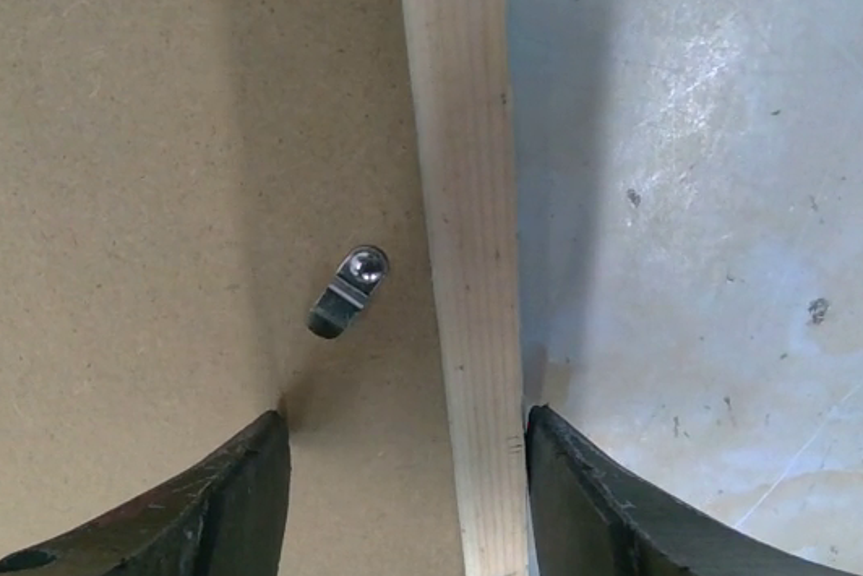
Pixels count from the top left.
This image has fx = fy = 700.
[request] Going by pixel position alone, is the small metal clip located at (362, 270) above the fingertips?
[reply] Yes
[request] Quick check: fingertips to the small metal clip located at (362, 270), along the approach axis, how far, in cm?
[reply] Around 1.5 centimetres
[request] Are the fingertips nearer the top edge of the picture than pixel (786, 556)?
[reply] Yes
